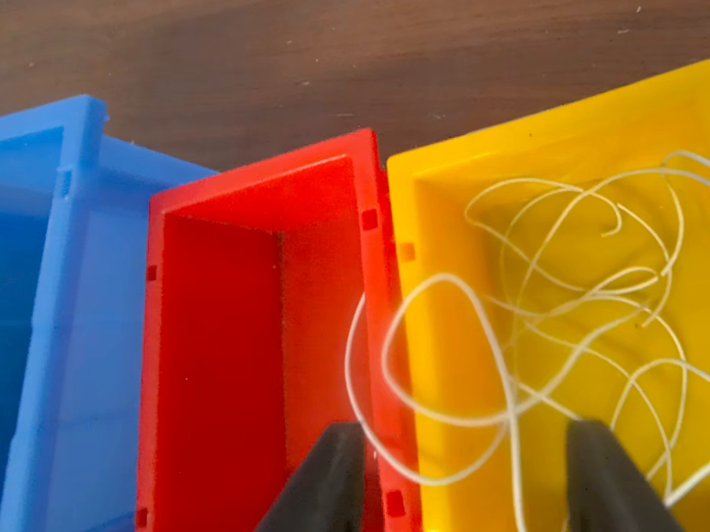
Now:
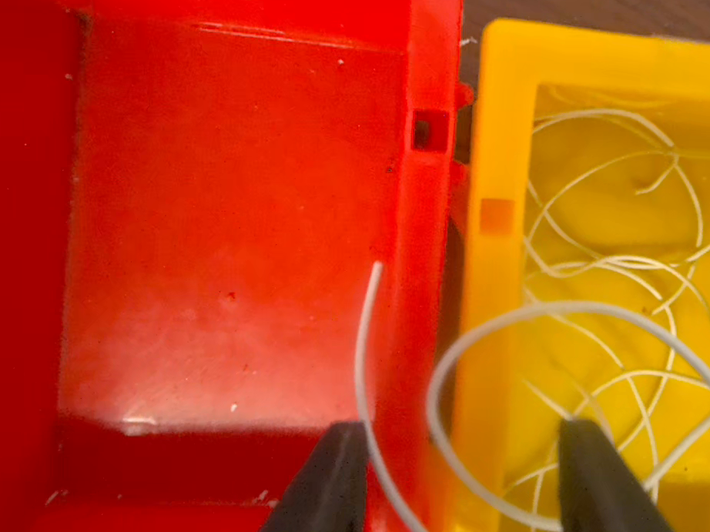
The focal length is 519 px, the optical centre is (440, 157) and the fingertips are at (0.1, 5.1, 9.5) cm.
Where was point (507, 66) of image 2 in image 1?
[397, 177]
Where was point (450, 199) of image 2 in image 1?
[391, 256]
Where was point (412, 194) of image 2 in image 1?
[368, 254]
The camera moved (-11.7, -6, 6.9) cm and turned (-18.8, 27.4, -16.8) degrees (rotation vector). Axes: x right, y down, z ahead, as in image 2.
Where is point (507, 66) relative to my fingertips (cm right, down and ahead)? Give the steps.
In image 1: (397, 177)
Lens distortion: small
With the camera's turn undone = (397, 177) rotated by (18.8, -27.4, 16.8) degrees = (129, -71)
Shift in x = 129 - 507 = -378 px
Pixels from centre = 129 - 440 = -311 px
Depth = (focal length × move right - pixels from centre × move ahead) / shift = (519 × (-11.7) - (-311) × 6.9) / (-378) = (-6072.3 - (-2145.9)) / (-378) = -3926.4 / (-378) = 10.4 cm
Right of the camera = (x - centre x) × depth / focal length = (507 - 440) × 10.4 / 519 = 1.3 cm
Down from the camera = (y - centre y) × depth / focal length = (66 - 157) × 10.4 / 519 = -1.8 cm
From the fingertips = (right, down, depth) - fingertips = (1.3, -1.8, 10.4) - (0.1, 5.1, 9.5) = (1.2, -6.9, 0.9) cm
Would closing now pinch that exact spot? no
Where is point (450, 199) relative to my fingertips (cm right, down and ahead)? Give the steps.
In image 1: (391, 256)
Lens distortion: small
With the camera's turn undone = (391, 256) rotated by (18.8, -27.4, 16.8) degrees = (102, 21)
Shift in x = 102 - 450 = -348 px
Pixels from centre = 102 - 440 = -338 px
Depth = (focal length × move right - pixels from centre × move ahead) / shift = (519 × (-11.7) - (-338) × 6.9) / (-348) = (-6072.3 - (-2332.2)) / (-348) = -3740.1 / (-348) = 10.7 cm
Right of the camera = (x - centre x) × depth / focal length = (450 - 440) × 10.7 / 519 = 0.2 cm
Down from the camera = (y - centre y) × depth / focal length = (199 - 157) × 10.7 / 519 = 0.9 cm
From the fingertips = (right, down, depth) - fingertips = (0.2, 0.9, 10.7) - (0.1, 5.1, 9.5) = (0.1, -4.2, 1.2) cm
Would closing now pinch that exact spot? no
